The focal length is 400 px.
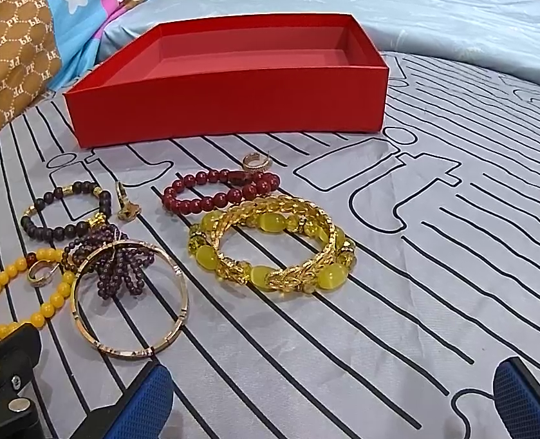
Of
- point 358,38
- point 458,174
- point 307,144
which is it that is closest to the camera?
point 458,174

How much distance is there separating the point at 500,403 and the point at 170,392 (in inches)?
4.13

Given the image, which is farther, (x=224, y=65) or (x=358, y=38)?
(x=224, y=65)

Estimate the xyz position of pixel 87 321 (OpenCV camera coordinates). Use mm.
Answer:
(-88, 45, 171)

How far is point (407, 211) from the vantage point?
0.693 feet

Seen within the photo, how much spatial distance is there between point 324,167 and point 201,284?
112 mm

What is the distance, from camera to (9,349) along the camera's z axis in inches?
4.92

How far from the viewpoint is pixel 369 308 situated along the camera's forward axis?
0.539 feet

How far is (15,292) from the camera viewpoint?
0.188 meters

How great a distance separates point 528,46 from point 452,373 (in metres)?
0.526

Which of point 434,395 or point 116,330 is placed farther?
point 116,330

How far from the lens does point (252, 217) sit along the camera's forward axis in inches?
8.27

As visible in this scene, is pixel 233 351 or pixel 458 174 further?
pixel 458 174

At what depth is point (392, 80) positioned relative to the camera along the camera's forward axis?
372 millimetres

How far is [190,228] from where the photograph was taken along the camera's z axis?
21.3 centimetres

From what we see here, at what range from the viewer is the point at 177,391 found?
0.465 feet

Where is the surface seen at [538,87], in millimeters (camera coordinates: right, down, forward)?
(323, -175, 395)

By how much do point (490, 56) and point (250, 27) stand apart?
29.8cm

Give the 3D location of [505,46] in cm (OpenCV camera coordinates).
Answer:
(29.6, -23.7, 42.2)

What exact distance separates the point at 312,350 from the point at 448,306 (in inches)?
2.52

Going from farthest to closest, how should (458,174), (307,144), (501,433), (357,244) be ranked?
1. (307,144)
2. (458,174)
3. (357,244)
4. (501,433)

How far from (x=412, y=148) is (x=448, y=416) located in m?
0.192

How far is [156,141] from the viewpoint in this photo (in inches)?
11.55
